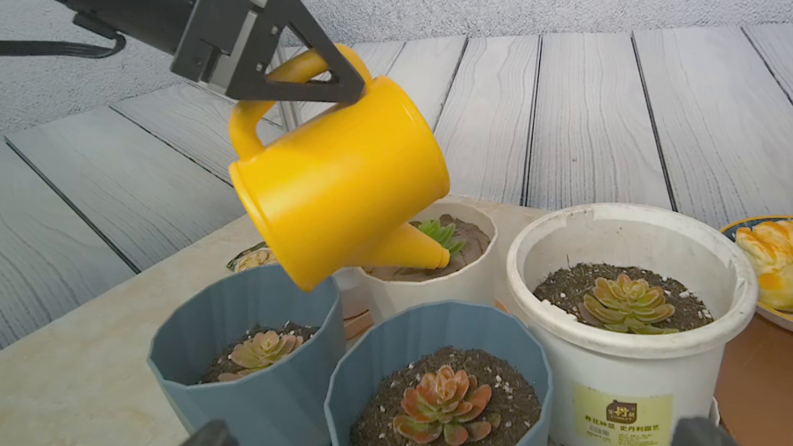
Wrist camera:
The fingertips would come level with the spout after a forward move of 210 millimeters.
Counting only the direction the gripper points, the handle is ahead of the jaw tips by 207 millimeters.
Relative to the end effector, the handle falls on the left.
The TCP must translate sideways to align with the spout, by 40 millimeters to the left.
